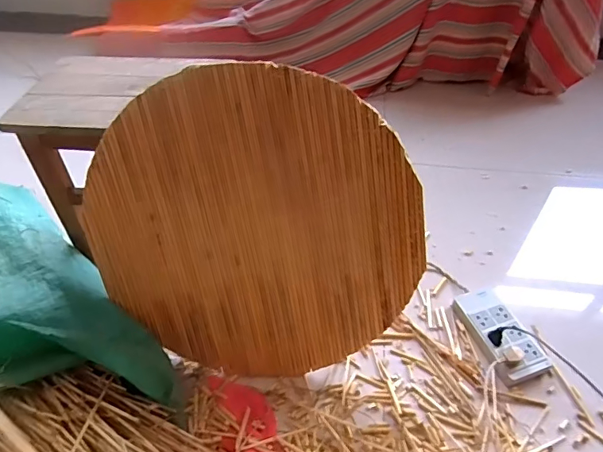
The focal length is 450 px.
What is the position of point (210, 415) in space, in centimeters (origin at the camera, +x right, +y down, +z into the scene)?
(-16.4, 33.9, 80.6)

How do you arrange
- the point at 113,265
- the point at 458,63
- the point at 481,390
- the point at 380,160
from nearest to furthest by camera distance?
the point at 380,160, the point at 113,265, the point at 481,390, the point at 458,63

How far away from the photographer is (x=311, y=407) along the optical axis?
33.15 inches

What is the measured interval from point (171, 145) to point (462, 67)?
1.248m

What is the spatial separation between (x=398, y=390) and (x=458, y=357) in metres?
0.144

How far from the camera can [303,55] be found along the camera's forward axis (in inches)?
65.03

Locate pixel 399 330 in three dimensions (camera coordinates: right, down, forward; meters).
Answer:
(0.208, 0.223, 0.961)

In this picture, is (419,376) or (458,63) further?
(458,63)

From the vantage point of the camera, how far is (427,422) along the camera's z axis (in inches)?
32.56

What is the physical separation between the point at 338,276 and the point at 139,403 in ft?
1.259

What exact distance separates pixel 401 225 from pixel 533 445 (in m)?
0.469

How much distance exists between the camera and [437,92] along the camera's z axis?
1.856 m

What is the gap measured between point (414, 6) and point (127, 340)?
1.310 meters

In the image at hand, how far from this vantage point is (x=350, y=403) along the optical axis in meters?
0.852

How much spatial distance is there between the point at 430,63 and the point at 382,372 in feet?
3.751

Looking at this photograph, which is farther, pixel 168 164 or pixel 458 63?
pixel 458 63

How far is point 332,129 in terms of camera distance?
0.663 meters

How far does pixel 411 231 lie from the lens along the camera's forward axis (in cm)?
73.2

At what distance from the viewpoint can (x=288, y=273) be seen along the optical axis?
77.9cm

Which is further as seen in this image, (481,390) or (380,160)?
(481,390)

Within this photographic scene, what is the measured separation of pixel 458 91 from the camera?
180.0 centimetres

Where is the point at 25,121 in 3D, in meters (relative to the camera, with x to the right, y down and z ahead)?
(-0.447, -0.170, 0.713)

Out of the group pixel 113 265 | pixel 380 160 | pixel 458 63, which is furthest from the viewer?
pixel 458 63
